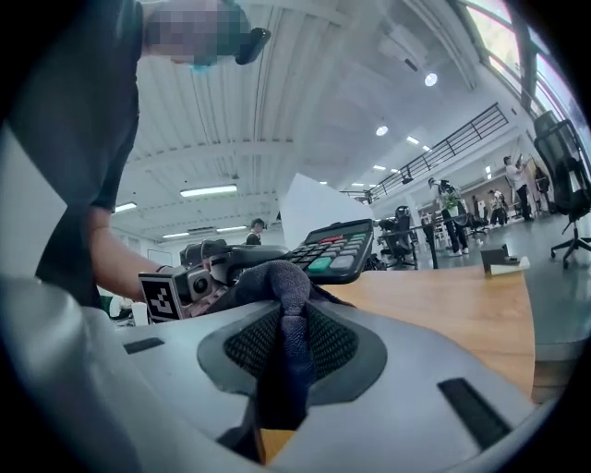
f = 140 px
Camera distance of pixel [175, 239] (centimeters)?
425.9 cm
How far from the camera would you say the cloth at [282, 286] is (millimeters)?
100 mm
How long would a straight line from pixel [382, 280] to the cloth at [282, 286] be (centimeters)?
84.0 cm
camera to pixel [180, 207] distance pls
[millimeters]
3330 mm
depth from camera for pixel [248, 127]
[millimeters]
1771 mm
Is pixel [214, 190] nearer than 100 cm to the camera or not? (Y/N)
N
